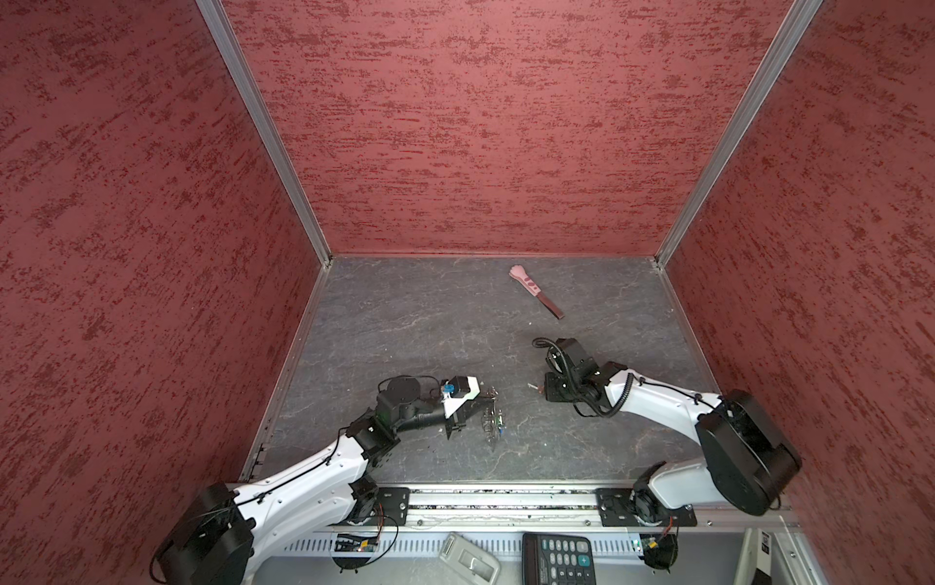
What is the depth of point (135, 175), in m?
0.578
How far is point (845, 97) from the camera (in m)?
0.658
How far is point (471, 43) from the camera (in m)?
0.767
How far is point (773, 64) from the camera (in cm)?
78.8
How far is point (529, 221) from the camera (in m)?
1.153
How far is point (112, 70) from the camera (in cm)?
54.2
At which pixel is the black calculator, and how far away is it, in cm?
(547, 559), 67.6 cm
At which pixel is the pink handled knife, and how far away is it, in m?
(517, 272), 1.155 m
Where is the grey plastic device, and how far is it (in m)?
(476, 563), 0.681 m
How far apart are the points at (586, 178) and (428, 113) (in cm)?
47.9
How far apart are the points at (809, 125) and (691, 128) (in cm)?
24.9
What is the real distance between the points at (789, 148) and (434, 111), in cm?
81.1
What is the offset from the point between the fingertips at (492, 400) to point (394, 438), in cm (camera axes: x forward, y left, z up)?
-10.0, 17.6, -3.5
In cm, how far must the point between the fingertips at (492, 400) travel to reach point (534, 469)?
22.2
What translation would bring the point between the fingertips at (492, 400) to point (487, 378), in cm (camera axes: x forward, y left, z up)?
22.4, 0.3, -0.9
